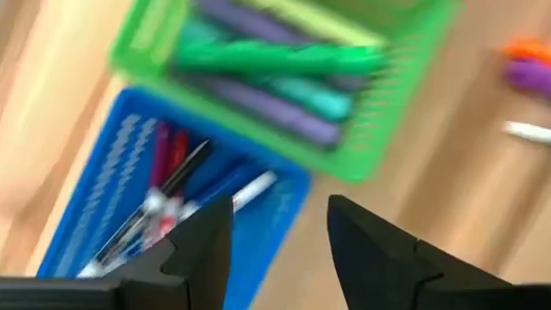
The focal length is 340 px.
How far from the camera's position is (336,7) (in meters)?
0.215

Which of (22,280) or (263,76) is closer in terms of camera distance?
(22,280)

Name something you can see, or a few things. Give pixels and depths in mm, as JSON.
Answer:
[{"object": "blue basket", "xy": [143, 219], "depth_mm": 216}, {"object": "green basket", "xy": [371, 148], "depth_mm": 186}]

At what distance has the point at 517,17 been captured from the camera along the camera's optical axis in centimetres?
23.8

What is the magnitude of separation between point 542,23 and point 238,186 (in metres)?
0.233

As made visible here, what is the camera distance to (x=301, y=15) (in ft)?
0.696

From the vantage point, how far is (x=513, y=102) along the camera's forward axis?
242mm

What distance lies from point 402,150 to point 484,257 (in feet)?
0.323

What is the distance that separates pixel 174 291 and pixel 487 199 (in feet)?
0.843

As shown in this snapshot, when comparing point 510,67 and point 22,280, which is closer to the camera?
point 22,280

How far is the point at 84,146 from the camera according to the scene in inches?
8.99

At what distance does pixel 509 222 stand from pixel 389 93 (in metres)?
0.141

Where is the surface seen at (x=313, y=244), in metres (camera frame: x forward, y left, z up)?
(0.243, -0.026, -0.063)

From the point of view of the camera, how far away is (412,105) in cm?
23.9

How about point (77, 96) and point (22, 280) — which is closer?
point (22, 280)

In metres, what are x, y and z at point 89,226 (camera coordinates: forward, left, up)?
(0.198, 0.113, -0.043)

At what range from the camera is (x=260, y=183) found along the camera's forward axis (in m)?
0.224

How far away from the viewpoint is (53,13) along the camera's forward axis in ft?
0.718
